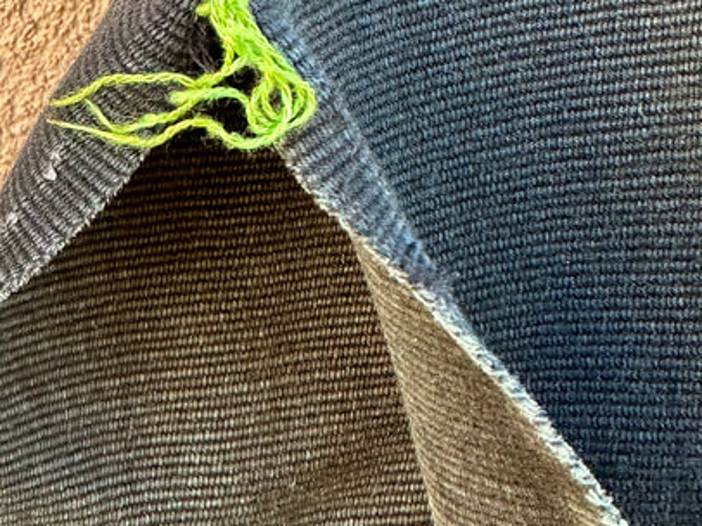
> i need the depth for the spot at (246, 222)
A. 21.5 centimetres
B. 13.2 centimetres
C. 8.1 centimetres
D. 35.0 centimetres
A
> Depth reading at the lime green embroidered thread seen at (194, 94)?
A. 11.1 centimetres
B. 4.7 centimetres
C. 7.2 centimetres
D. 17.0 centimetres
D
> Estimate the camera's range to the spot at (529, 137).
A. 20.1 centimetres
B. 3.4 centimetres
C. 6.2 centimetres
D. 11.1 centimetres
A
> What depth does the camera see the spot at (393, 478) at?
A. 39.9 centimetres
B. 22.3 centimetres
B
